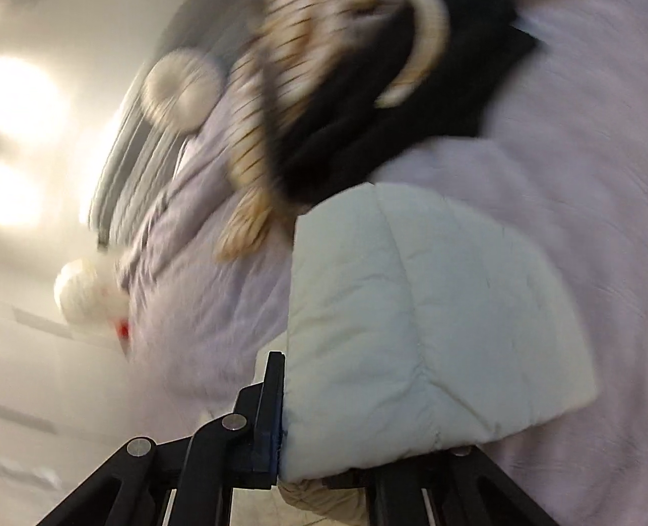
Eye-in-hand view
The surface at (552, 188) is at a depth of 7 inches.
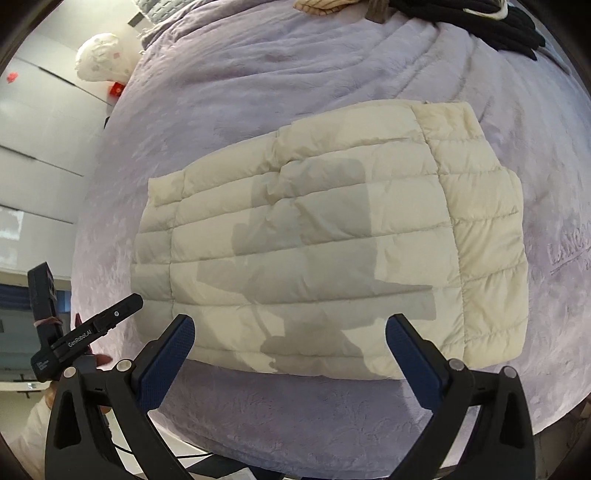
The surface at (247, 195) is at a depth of 8 inches.
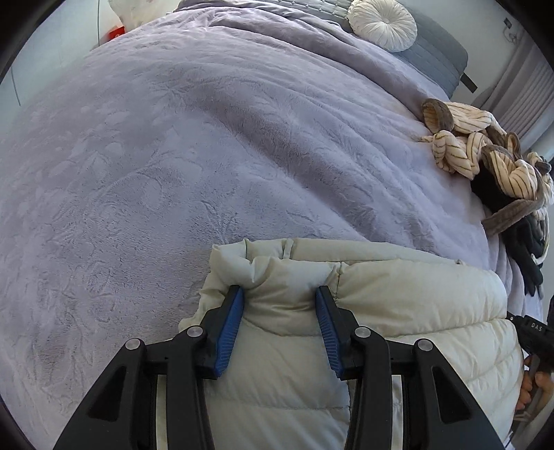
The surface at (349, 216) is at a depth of 7 inches.
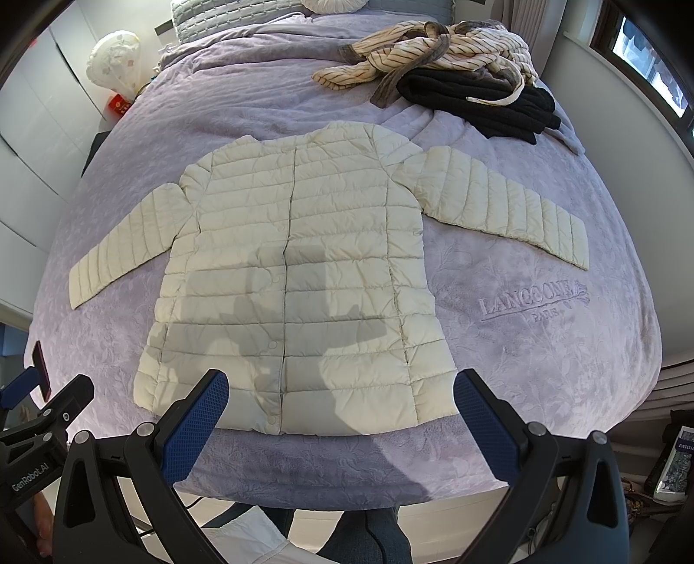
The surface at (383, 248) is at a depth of 14 inches.
